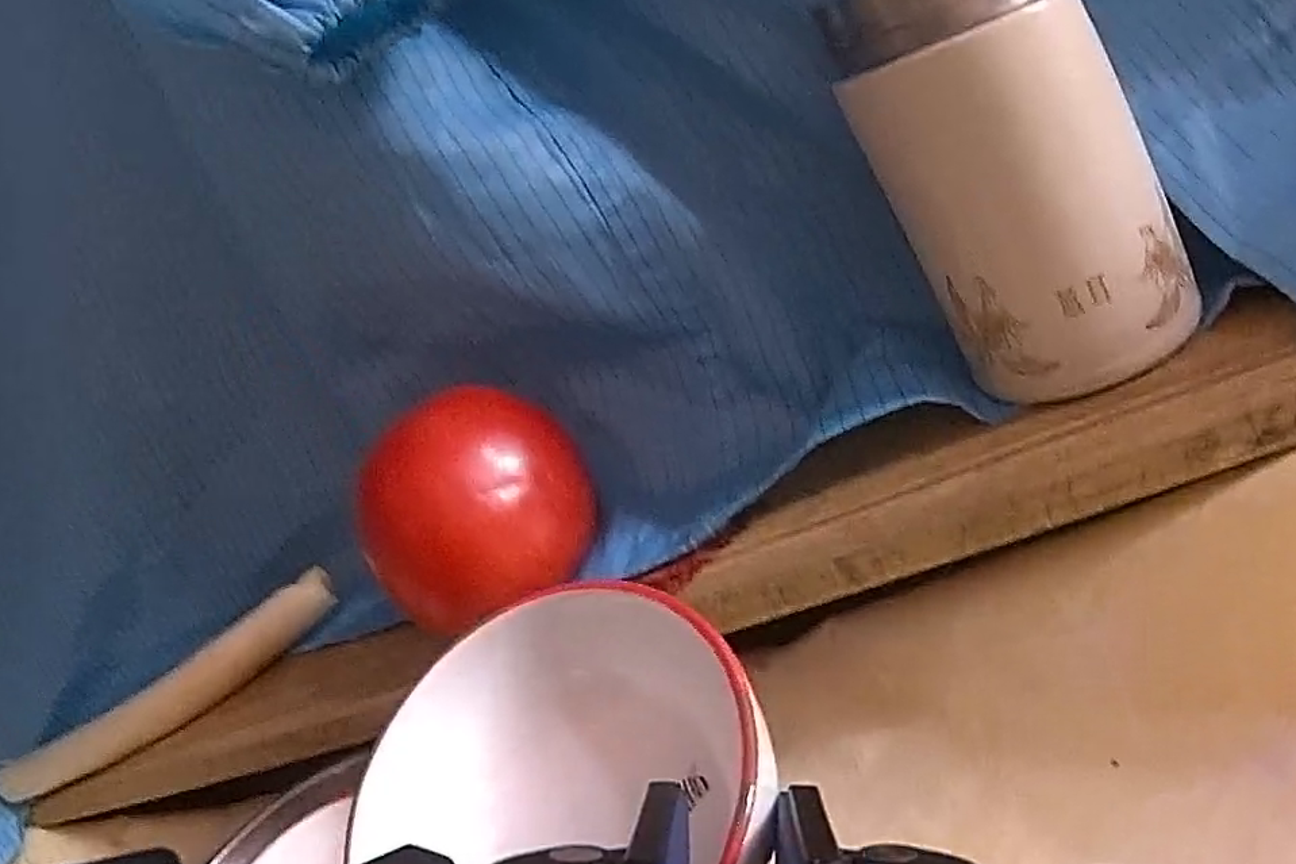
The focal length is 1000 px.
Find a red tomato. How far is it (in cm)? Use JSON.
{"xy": [477, 495], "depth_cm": 26.5}
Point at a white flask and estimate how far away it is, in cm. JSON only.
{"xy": [987, 111], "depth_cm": 20.2}
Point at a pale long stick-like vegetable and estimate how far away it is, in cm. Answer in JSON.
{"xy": [289, 611], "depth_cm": 36.4}
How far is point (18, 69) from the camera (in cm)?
28.7
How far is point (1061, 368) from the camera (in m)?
0.23
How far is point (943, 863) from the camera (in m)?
0.10
